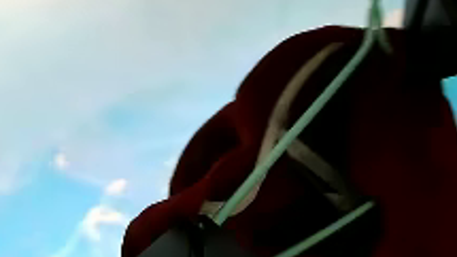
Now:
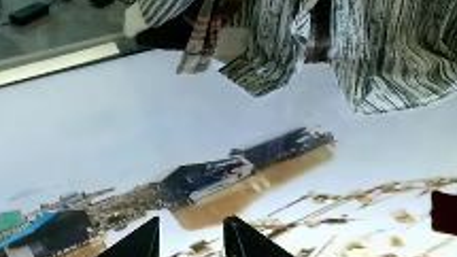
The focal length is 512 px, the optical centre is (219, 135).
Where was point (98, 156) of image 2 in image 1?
[34, 52]
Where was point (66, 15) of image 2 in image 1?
out of view
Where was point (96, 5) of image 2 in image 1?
out of view
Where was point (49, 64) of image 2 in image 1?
out of view
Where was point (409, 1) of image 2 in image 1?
out of view
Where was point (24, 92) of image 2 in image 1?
out of view
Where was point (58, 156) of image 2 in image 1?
out of view
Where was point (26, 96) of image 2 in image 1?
out of view
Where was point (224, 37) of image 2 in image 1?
out of view
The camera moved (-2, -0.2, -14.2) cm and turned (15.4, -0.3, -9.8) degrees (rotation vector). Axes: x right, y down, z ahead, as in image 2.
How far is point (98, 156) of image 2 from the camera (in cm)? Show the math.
Same point in image 1: (34, 52)
Lens distortion: small
Corrected for the turn = (34, 52) rotated by (-15.4, 0.3, 9.8) degrees = (45, 160)
Shift in x = 45 - 98 = -53 px
Pixels from centre = 45 - 219 = -174 px
Depth = (focal length * move right - pixels from centre * move ahead) / shift = (512 * (-2) - (-174) * (-14.2)) / (-53) = (-1024 - 2470.8) / (-53) = -3494.8 / (-53) = 65.9 cm
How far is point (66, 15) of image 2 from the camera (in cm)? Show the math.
Same point in image 1: out of view, so can't triangulate
Depth ~ 162.0 cm
